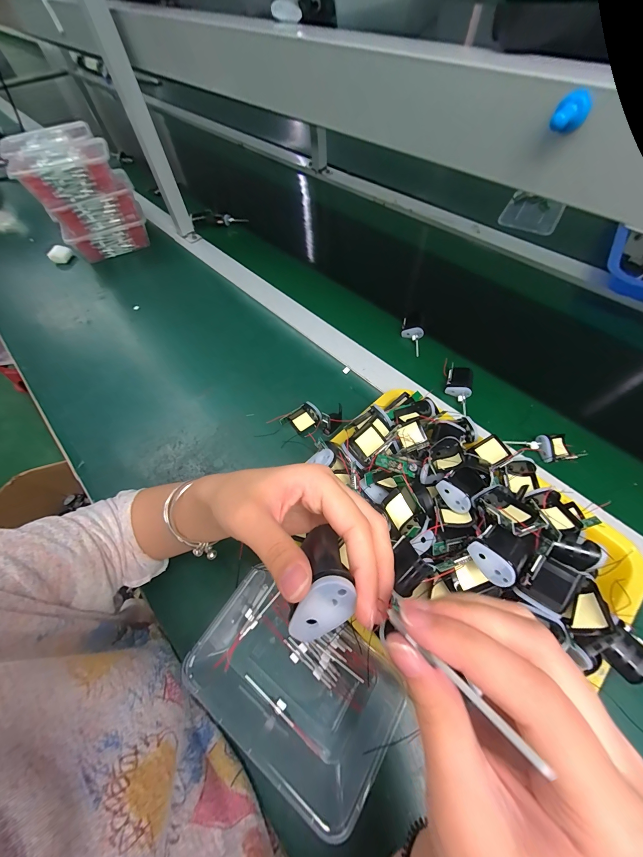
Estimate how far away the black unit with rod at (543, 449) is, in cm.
39.1
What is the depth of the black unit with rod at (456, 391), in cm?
44.6
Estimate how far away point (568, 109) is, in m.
0.180
